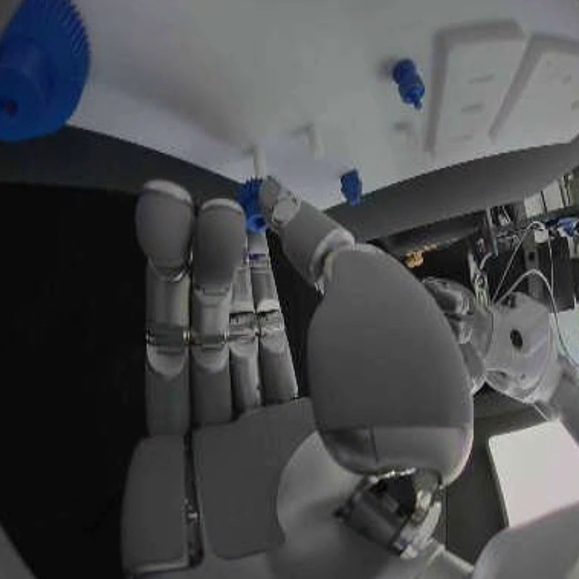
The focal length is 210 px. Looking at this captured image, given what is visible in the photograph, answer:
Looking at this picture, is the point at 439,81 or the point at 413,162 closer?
the point at 439,81

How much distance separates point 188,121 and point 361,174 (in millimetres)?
165

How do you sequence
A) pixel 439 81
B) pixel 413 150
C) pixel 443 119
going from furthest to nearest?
pixel 413 150
pixel 443 119
pixel 439 81

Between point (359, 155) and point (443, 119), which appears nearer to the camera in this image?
point (443, 119)

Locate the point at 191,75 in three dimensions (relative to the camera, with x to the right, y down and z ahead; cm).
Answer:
(-4.5, -7.6, 6.7)

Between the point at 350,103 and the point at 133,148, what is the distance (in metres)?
0.135

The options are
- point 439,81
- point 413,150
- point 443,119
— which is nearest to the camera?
point 439,81

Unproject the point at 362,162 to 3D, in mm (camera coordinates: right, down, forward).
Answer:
(67, -94, 168)

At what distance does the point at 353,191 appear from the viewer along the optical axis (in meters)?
0.179

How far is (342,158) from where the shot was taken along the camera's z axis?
15.8 cm

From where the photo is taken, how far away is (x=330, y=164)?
164 mm

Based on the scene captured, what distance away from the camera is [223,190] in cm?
17.8

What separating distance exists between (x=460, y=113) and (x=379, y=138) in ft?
0.214

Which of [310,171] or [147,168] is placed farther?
[310,171]

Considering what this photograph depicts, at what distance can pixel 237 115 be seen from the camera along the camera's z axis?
0.097m

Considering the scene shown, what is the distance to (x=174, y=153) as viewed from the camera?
10.9 cm

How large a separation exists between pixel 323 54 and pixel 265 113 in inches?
1.72

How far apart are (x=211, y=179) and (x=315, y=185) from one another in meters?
0.102

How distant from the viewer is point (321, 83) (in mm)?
86

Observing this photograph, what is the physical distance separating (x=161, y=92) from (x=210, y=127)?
3.5cm

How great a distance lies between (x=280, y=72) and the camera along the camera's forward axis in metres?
0.077

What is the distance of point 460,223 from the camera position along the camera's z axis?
36.98 inches

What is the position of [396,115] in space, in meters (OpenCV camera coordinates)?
(0.073, -0.096, 0.109)
